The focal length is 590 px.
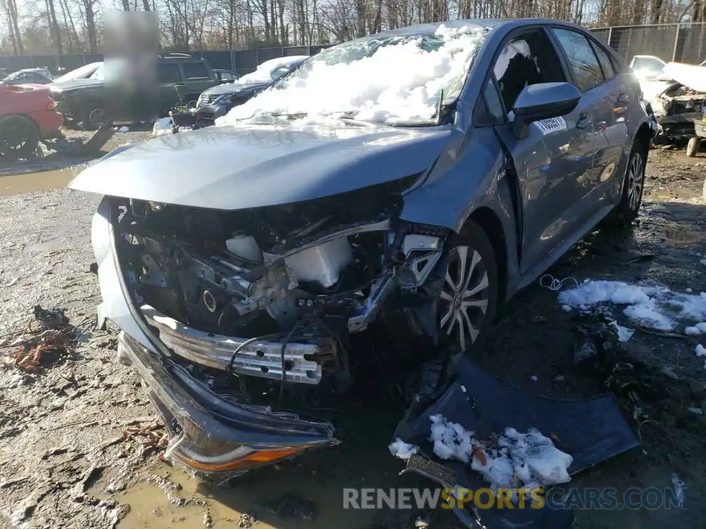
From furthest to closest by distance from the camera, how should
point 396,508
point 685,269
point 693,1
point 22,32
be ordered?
point 22,32
point 693,1
point 685,269
point 396,508

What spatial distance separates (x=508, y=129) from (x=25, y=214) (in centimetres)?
644

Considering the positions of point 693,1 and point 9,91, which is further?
point 693,1

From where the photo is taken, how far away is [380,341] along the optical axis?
2.53 meters

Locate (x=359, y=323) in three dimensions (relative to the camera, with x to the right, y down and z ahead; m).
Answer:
(0.02, 0.23, 2.31)

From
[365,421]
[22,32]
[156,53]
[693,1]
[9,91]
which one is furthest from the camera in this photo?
[22,32]

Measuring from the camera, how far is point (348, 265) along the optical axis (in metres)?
2.59

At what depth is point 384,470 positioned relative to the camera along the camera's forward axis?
2.52 m

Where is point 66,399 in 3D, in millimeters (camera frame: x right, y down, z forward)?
(-1546, 728, 3199)

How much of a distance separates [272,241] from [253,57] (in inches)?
1105

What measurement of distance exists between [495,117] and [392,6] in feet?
51.5

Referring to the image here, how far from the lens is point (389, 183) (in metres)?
2.54

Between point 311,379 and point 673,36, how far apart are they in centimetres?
1952

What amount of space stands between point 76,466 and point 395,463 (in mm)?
1428

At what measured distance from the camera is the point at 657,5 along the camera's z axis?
81.6ft

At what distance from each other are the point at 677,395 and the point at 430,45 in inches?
92.8

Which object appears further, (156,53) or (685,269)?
(156,53)

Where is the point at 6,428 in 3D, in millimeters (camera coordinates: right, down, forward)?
(-1735, 824, 2967)

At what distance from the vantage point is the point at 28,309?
4.36 meters

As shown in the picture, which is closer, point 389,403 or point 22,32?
point 389,403

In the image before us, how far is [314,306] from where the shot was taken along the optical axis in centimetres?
245

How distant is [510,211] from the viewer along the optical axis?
3.10 metres

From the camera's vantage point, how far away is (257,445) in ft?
6.94
